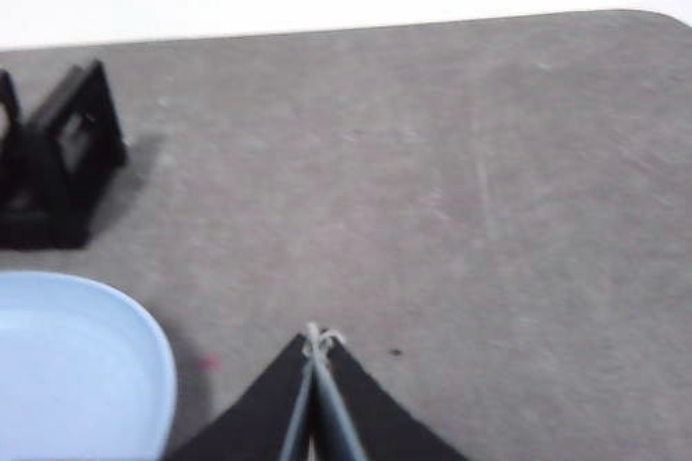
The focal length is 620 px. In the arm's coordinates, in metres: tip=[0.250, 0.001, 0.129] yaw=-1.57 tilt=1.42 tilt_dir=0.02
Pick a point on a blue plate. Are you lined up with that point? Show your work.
Blue plate: at (6, 381)
Going straight down, the gripper lands: below the picture
Offset right in the picture ≈ -0.152 m
Offset up in the picture ≈ 0.114 m
Picture right, in the arm's axes = (cos(yaw), sin(yaw)) = (cos(-1.57), sin(-1.57)) = (0.001, -1.000)
Picture up, in the arm's axes = (-sin(yaw), cos(yaw)) = (1.000, 0.001)
Move = offset right × picture right + offset up × picture up = -0.152 × (0.001, -1.000) + 0.114 × (1.000, 0.001) = (0.114, 0.152) m
New position = tip + move = (0.250, 0.001) + (0.114, 0.152) = (0.364, 0.153) m
Distance to move = √(0.114² + 0.152²) = 0.190 m
Lined up (within 0.02 m)? 0.190 ≥ 0.02, so no
